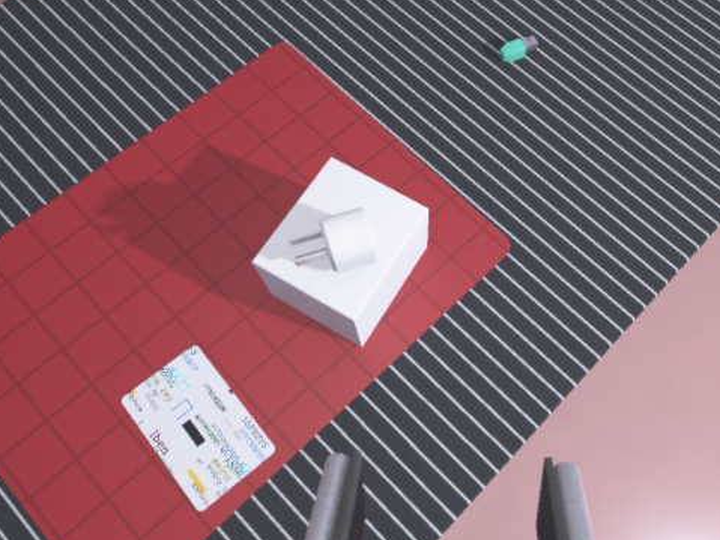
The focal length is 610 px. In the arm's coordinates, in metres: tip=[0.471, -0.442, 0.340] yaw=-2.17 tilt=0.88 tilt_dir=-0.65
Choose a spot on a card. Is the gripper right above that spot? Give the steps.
Card: pixel (197, 427)
Where the gripper would land, going straight down: (426, 509)
Gap right in the picture ≈ -0.139 m
Gap up in the picture ≈ 0.042 m
Picture right, in the arm's axes = (cos(yaw), sin(yaw)) = (cos(-2.17), sin(-2.17)) = (-0.564, -0.826)
Picture up, in the arm's axes = (-sin(yaw), cos(yaw)) = (0.826, -0.564)
Move = gap right × picture right + gap up × picture up = -0.139 × (-0.564, -0.826) + 0.042 × (0.826, -0.564) = (0.113, 0.091) m
New position = tip + move = (0.471, -0.442) + (0.113, 0.091) = (0.584, -0.351) m
Length of the move = √(0.113² + 0.091²) = 0.145 m
Lined up (within 0.02 m)? 0.145 ≥ 0.02, so no
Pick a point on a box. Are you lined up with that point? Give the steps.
Box: pixel (352, 289)
Where the gripper would land, going straight down: (426, 509)
Gap right in the picture ≈ -0.047 m
Gap up in the picture ≈ 0.115 m
Picture right, in the arm's axes = (cos(yaw), sin(yaw)) = (cos(-2.17), sin(-2.17)) = (-0.564, -0.826)
Picture up, in the arm's axes = (-sin(yaw), cos(yaw)) = (0.826, -0.564)
Move = gap right × picture right + gap up × picture up = -0.047 × (-0.564, -0.826) + 0.115 × (0.826, -0.564) = (0.121, -0.026) m
New position = tip + move = (0.471, -0.442) + (0.121, -0.026) = (0.592, -0.468) m
Length of the move = √(0.121² + (-0.026)²) = 0.124 m
Lined up (within 0.02 m)? 0.124 ≥ 0.02, so no
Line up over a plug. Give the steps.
Plug: pixel (341, 241)
Where the gripper would land, going straight down: (426, 509)
Gap right in the picture ≈ -0.051 m
Gap up in the picture ≈ 0.129 m
Picture right, in the arm's axes = (cos(yaw), sin(yaw)) = (cos(-2.17), sin(-2.17)) = (-0.564, -0.826)
Picture up, in the arm's axes = (-sin(yaw), cos(yaw)) = (0.826, -0.564)
Move = gap right × picture right + gap up × picture up = -0.051 × (-0.564, -0.826) + 0.129 × (0.826, -0.564) = (0.135, -0.031) m
New position = tip + move = (0.471, -0.442) + (0.135, -0.031) = (0.606, -0.473) m
Length of the move = √(0.135² + (-0.031)²) = 0.139 m
Already lined up (within 0.02 m)? 0.139 ≥ 0.02, so no
